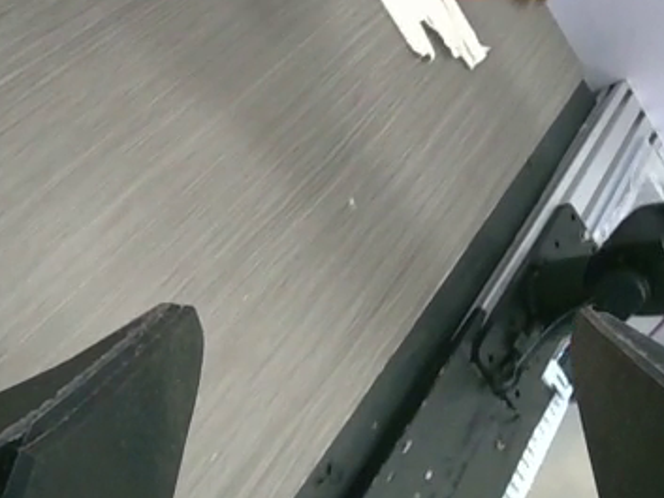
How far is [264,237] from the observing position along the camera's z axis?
1.549 ft

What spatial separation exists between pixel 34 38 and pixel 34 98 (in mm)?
34

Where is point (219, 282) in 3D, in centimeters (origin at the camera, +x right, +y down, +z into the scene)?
(-6.6, 2.0, 44.8)

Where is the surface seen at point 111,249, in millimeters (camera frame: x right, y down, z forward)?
(-118, 0, 413)

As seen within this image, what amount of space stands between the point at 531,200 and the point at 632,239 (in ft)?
0.511

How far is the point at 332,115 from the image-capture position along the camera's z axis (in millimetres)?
523

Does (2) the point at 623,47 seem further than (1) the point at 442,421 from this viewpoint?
Yes

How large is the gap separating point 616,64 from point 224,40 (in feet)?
1.612

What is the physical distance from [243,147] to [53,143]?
0.116m

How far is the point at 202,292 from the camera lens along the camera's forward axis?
0.440 metres

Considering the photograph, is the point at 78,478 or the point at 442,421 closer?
the point at 78,478

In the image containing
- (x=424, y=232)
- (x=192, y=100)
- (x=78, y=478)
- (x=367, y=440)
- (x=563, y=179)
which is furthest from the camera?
(x=563, y=179)

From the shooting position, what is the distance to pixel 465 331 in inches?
22.30

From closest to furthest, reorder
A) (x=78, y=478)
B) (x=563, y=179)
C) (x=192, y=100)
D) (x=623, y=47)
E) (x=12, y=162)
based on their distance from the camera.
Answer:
(x=78, y=478)
(x=12, y=162)
(x=192, y=100)
(x=563, y=179)
(x=623, y=47)

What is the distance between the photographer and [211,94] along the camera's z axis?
1.532 feet

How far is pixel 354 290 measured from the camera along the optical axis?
508 millimetres

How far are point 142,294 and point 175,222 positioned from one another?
0.153ft

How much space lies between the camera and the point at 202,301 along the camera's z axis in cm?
43.9

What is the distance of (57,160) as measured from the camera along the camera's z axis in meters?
0.403

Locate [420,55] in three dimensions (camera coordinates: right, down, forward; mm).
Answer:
(72, -157, 589)

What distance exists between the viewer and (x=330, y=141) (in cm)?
51.8

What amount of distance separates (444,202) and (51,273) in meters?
0.302

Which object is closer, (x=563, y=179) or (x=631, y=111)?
(x=563, y=179)
